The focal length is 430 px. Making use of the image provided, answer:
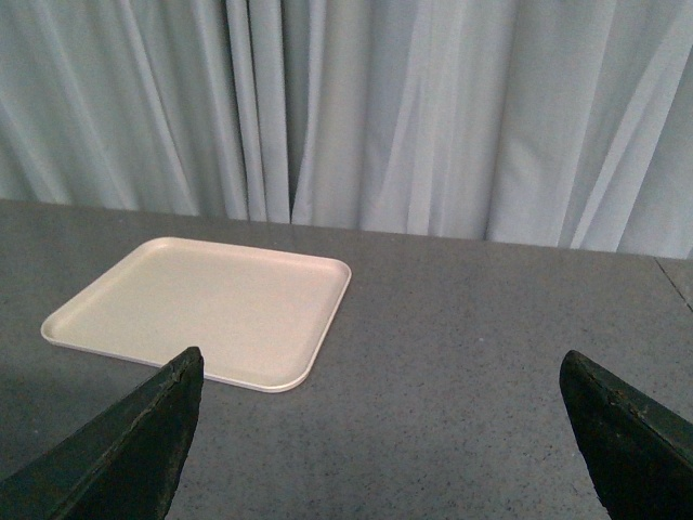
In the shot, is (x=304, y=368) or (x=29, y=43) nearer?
(x=304, y=368)

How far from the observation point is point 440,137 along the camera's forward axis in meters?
0.567

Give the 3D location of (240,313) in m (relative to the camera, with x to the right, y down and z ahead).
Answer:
(-0.124, 0.057, 0.504)

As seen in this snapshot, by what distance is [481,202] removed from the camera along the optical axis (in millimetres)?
628

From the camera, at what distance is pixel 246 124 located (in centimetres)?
59.7

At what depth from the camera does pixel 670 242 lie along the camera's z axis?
57.4cm

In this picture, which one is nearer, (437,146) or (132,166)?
(437,146)

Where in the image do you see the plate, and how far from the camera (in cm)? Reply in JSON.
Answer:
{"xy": [207, 308], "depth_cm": 51.4}

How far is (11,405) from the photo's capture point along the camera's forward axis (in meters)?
0.390

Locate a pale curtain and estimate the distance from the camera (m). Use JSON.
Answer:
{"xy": [432, 109], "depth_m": 0.542}

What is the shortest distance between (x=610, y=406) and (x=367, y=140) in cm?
55.5

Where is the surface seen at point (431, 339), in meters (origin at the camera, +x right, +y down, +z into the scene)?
(0.091, 0.080, 0.464)

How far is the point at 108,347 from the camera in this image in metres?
0.454

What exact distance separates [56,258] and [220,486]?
1.544 feet

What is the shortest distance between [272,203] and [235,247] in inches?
3.94

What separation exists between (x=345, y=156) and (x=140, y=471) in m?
0.589

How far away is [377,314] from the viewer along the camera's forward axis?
1.645 ft

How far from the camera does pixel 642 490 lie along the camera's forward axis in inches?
2.95

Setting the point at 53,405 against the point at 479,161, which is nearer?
the point at 53,405
